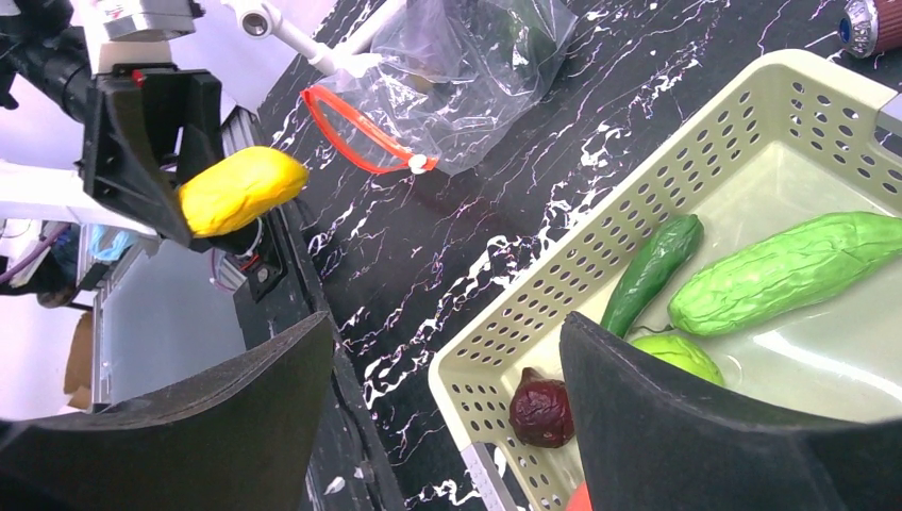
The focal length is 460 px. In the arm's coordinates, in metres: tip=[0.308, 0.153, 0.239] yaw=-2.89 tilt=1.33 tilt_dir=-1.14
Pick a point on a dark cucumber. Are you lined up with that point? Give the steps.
Dark cucumber: at (651, 272)
Where the gripper would land, going straight down: (631, 388)
Error right in the picture ≈ 0.032 m
Error up in the picture ≈ 0.070 m
Picture right, in the arm's axes = (cos(yaw), sin(yaw)) = (cos(-2.89), sin(-2.89)) = (-0.969, -0.249)
Picture up, in the arm's axes = (-sin(yaw), cos(yaw)) = (0.249, -0.969)
Move = error right × picture right + error up × picture up = 0.032 × (-0.969, -0.249) + 0.070 × (0.249, -0.969) = (-0.014, -0.076) m
Target = tip + move = (0.308, 0.153) + (-0.014, -0.076) = (0.294, 0.077) m
Length of the move = √((-0.014)² + (-0.076)²) = 0.077 m
Lined up (within 0.02 m)? 0.077 ≥ 0.02, so no
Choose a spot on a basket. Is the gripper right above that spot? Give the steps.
Basket: at (596, 240)
Where the gripper would land, going straight down: (631, 388)
Error right in the picture ≈ 0.008 m (measured in the arm's xy plane; from this camera angle, the point appears left of the landing spot)
Error up in the picture ≈ 0.088 m
Picture right, in the arm's axes = (cos(yaw), sin(yaw)) = (cos(-2.89), sin(-2.89)) = (-0.969, -0.249)
Picture up, in the arm's axes = (-sin(yaw), cos(yaw)) = (0.249, -0.969)
Move = error right × picture right + error up × picture up = 0.008 × (-0.969, -0.249) + 0.088 × (0.249, -0.969) = (0.014, -0.087) m
Target = tip + move = (0.308, 0.153) + (0.014, -0.087) = (0.322, 0.066) m
Length of the move = √(0.014² + (-0.087)²) = 0.088 m
Lined up (within 0.02 m)? 0.088 ≥ 0.02, so no
